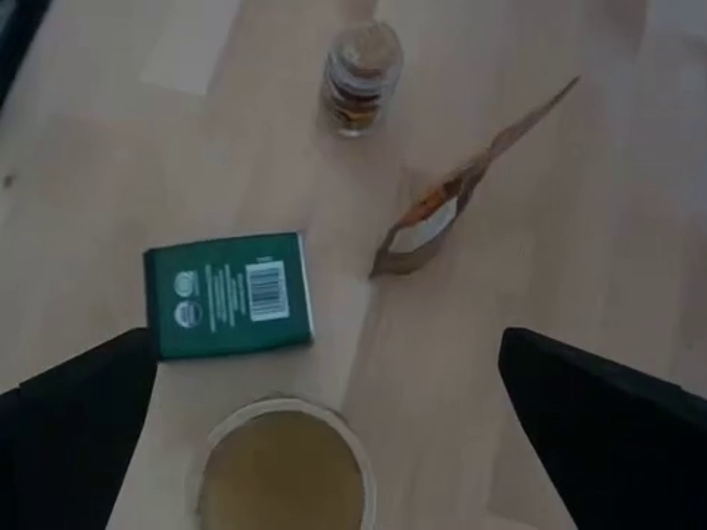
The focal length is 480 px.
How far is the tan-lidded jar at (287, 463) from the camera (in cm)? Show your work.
Actual size ≈ 5.2 cm
Edges: (199, 463), (368, 463)
Apparent size = 368 - 199 = 169 px
Distance = focal length × actual size / apparent size = 480 × 5.2 / 169 = 14.8 cm
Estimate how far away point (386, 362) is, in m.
0.262
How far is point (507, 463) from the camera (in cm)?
25.2
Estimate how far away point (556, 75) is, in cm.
30.5
